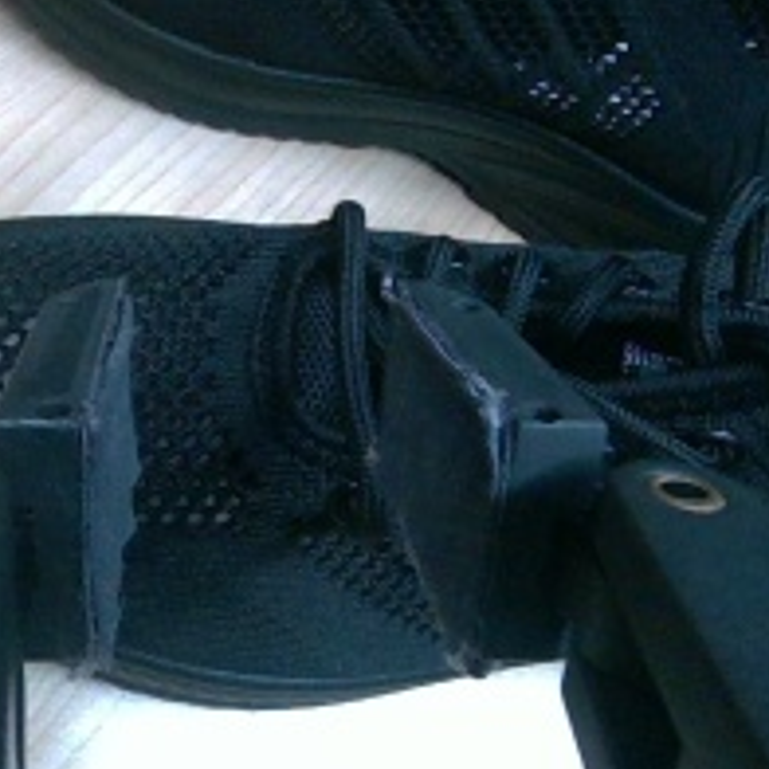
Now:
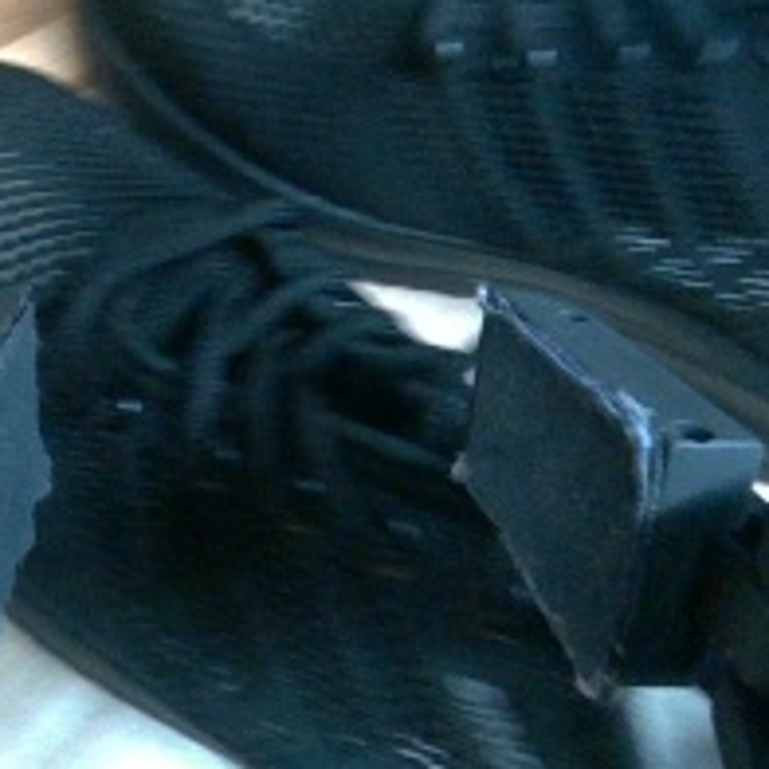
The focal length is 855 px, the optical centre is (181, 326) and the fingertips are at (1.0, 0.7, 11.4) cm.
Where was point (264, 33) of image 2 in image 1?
out of view
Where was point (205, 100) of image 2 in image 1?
out of view
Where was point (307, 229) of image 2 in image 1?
[200, 83]
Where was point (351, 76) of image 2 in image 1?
out of view
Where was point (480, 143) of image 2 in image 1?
out of view
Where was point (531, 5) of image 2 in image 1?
out of view
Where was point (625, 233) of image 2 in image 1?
[501, 53]
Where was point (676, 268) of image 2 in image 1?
[551, 88]
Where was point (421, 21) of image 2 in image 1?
out of view
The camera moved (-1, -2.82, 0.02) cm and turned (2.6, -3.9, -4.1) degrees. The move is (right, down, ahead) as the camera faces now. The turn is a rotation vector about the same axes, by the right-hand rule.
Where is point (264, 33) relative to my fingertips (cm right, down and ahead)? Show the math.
In image 1: out of view, so can't triangulate
Depth by eye: about 21.1 cm
Right of the camera = (x - centre x) * depth / focal length = (264 - 181) * 21.1 / 855 = 2.0 cm
Down from the camera = (y - centre y) * depth / focal length = (33 - 326) * 21.1 / 855 = -7.2 cm
From the fingertips = (right, down, depth) - fingertips = (2.0, -7.2, 21.1) - (1.0, 0.7, 11.4) = (1.0, -7.9, 9.7) cm
If I closed now, would that point be between the fingertips? no
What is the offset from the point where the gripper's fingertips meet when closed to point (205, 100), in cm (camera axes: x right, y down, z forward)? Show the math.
In image 1: out of view, so can't triangulate
Depth by eye: about 22.2 cm
Right of the camera = (x - centre x) * depth / focal length = (205 - 181) * 22.2 / 855 = 0.6 cm
Down from the camera = (y - centre y) * depth / focal length = (100 - 326) * 22.2 / 855 = -5.9 cm
From the fingertips = (right, down, depth) - fingertips = (0.6, -5.9, 22.2) - (1.0, 0.7, 11.4) = (-0.4, -6.6, 10.8) cm
If I closed now, would that point be between the fingertips? no
